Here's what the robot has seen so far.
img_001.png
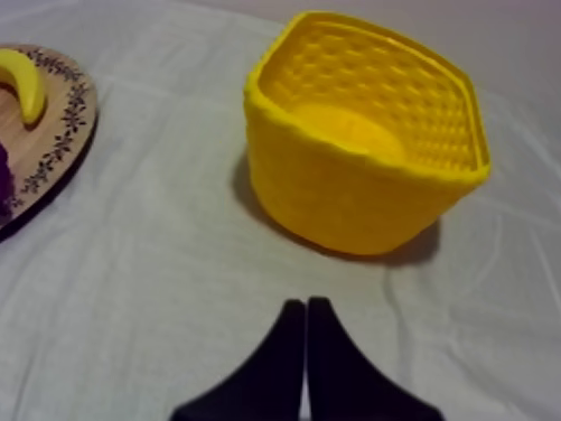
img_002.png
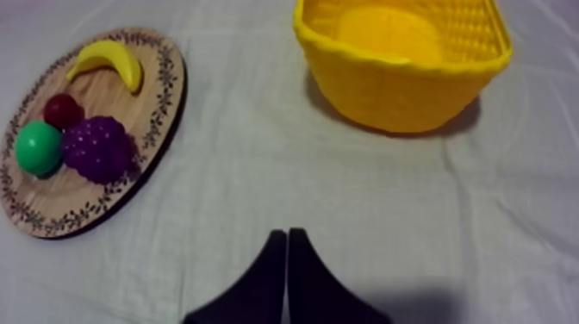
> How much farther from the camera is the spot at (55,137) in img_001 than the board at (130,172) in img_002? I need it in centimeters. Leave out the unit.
4.4
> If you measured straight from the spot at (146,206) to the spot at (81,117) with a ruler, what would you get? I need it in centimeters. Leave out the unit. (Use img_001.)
11.4
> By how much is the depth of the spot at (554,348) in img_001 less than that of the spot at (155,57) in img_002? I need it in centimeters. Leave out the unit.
5.4
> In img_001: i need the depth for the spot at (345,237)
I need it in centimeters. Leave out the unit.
31.0
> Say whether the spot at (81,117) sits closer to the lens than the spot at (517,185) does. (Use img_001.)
yes
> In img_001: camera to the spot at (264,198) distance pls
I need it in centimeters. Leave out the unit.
31.9
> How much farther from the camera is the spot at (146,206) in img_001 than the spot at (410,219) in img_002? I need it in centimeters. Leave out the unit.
5.4
